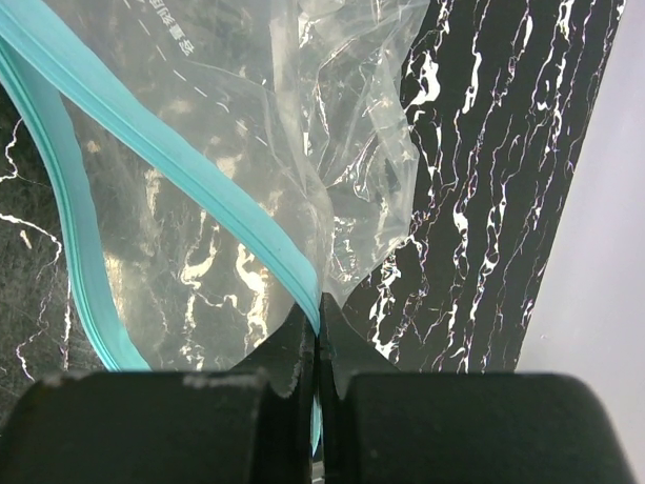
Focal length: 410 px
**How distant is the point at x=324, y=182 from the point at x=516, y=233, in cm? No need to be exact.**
It comes to 26 cm.

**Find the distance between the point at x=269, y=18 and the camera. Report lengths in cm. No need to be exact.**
27 cm, roughly.

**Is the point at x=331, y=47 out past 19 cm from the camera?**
yes

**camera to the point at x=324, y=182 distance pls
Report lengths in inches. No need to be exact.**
It's roughly 13 in from the lens.

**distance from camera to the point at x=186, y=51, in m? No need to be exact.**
I'd estimate 0.25 m.

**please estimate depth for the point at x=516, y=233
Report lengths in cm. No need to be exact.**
Looks like 47 cm.

